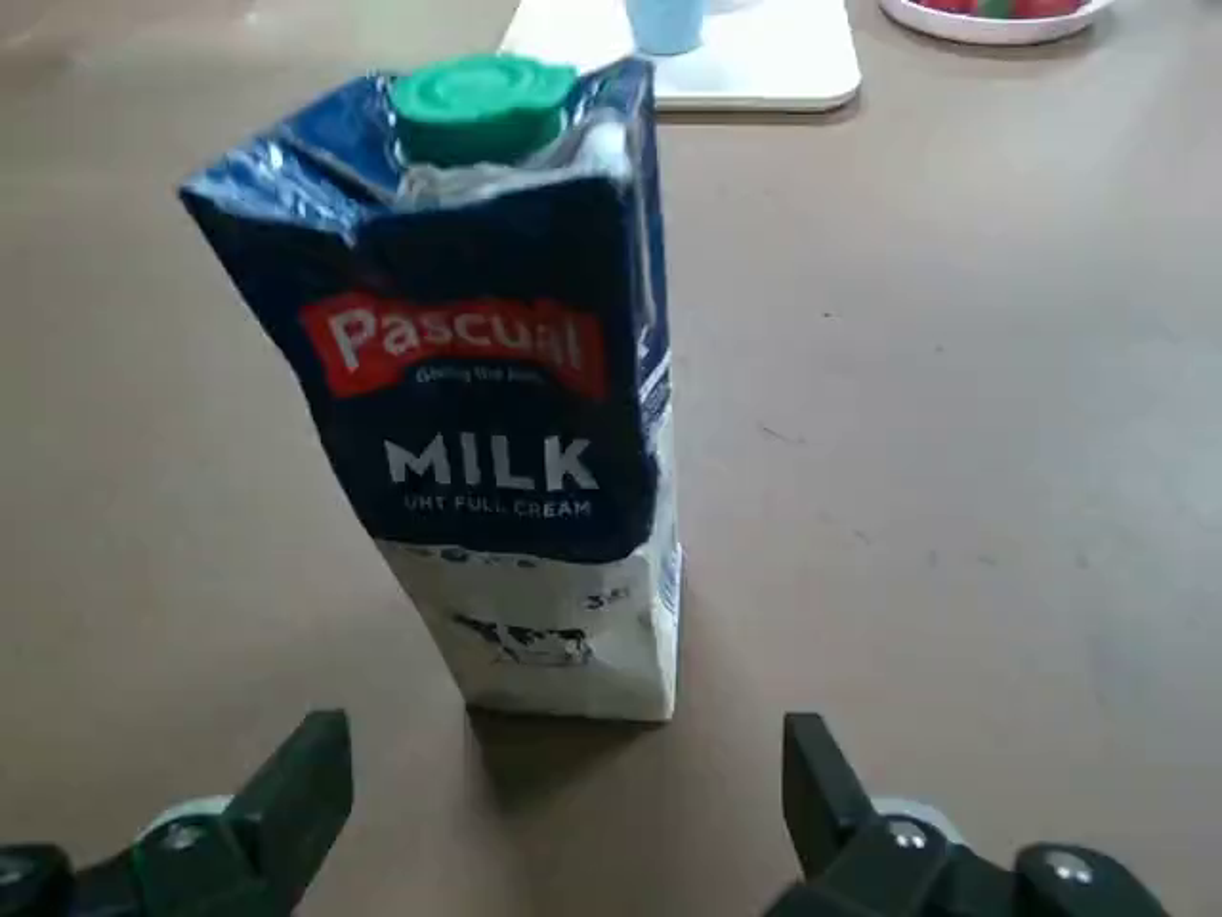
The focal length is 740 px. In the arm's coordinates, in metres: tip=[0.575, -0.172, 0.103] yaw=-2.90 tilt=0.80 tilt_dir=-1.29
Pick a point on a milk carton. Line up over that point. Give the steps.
Milk carton: pixel (501, 383)
Where the gripper would land: (601, 831)
Gap right in the picture ≈ -0.009 m
Gap up in the picture ≈ 0.040 m
Picture right, in the arm's axes = (cos(yaw), sin(yaw)) = (cos(-2.90), sin(-2.90)) = (-0.971, -0.239)
Picture up, in the arm's axes = (-sin(yaw), cos(yaw)) = (0.239, -0.971)
Move = gap right * picture right + gap up * picture up = -0.009 * (-0.971, -0.239) + 0.040 * (0.239, -0.971) = (0.018, -0.037) m
Goal = tip + move = (0.575, -0.172) + (0.018, -0.037) = (0.593, -0.209) m
Distance to move = sqrt(0.018^2 + (-0.037)^2) = 0.041 m
Lined up before moving (within 0.02 m)? 0.041 >= 0.02, so no
